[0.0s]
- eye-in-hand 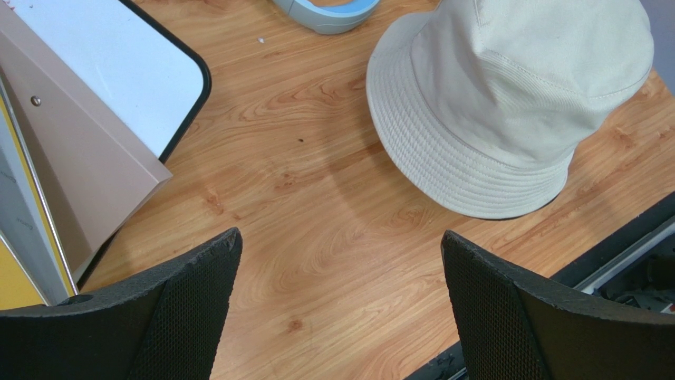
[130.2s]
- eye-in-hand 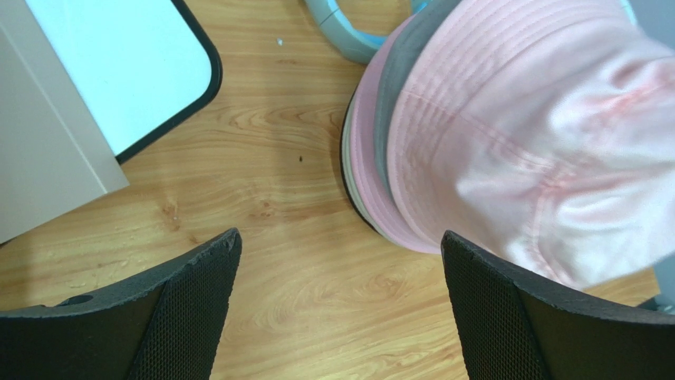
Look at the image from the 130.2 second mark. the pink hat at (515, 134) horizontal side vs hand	right
